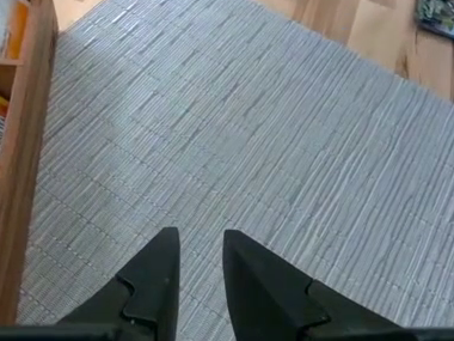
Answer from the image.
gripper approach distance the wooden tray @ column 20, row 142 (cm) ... 12.5
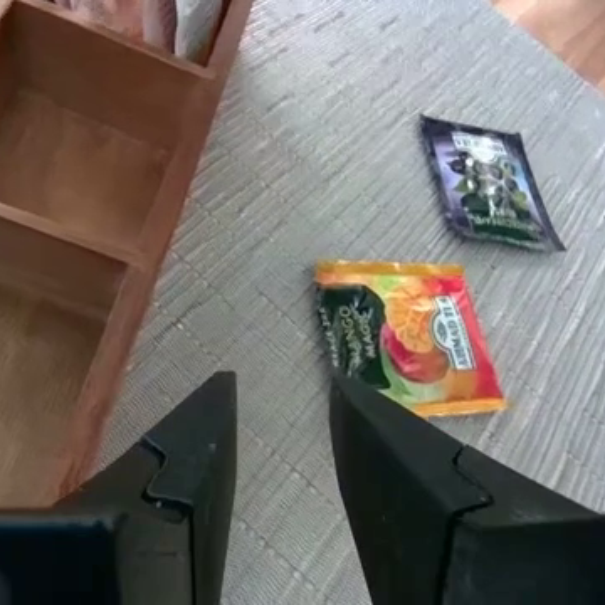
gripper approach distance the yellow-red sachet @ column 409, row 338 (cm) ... 10.0
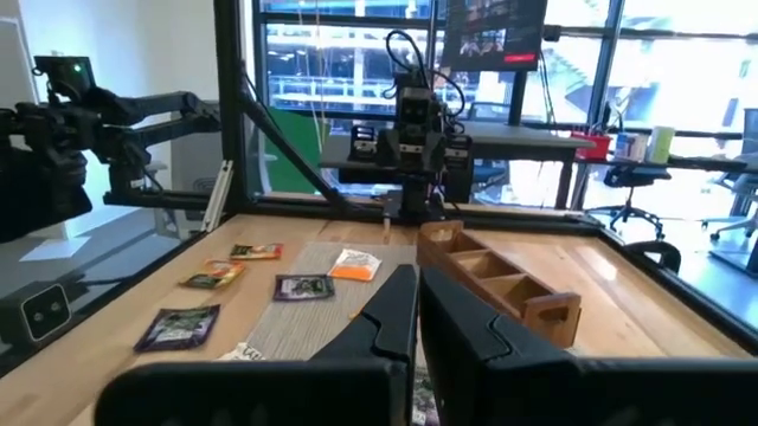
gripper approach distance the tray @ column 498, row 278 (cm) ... 29.7
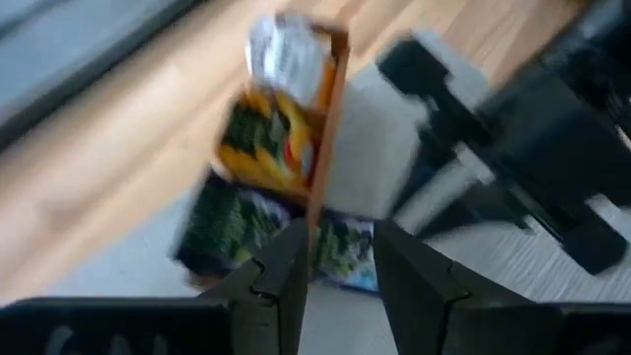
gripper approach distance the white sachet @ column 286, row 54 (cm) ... 19.7
